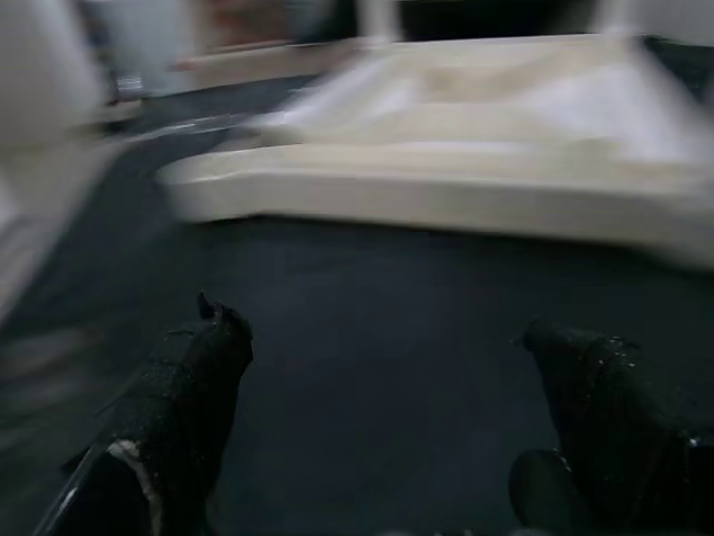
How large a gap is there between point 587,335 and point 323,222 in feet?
0.73

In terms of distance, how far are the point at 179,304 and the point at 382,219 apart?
12.4 cm

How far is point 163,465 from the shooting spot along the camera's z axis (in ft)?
0.21

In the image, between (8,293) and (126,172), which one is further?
(126,172)

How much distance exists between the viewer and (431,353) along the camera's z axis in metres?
0.20

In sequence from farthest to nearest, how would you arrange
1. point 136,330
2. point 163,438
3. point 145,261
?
1. point 145,261
2. point 136,330
3. point 163,438

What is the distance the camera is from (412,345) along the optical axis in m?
0.20

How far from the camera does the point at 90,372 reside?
214mm

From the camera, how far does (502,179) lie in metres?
0.24

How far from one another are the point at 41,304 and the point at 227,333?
0.743 feet

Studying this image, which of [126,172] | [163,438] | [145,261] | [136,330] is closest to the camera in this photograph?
[163,438]

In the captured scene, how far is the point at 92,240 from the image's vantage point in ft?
1.00

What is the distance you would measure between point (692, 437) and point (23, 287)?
1.059 feet

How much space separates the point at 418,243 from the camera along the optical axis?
0.27 m

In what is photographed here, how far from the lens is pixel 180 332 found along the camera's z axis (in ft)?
0.28

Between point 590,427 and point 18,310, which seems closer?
point 590,427

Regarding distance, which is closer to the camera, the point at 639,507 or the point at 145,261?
the point at 639,507

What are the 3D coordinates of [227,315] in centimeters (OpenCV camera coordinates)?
(-2.7, 1.0, 9.5)

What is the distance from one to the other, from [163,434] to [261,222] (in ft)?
0.81

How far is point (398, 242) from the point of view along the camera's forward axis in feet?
0.88

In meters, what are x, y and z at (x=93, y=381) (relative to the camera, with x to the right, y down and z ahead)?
(-0.120, 0.052, 0.210)

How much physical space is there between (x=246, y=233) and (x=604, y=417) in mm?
248

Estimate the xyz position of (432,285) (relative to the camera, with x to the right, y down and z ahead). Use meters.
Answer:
(0.039, 0.009, 0.235)
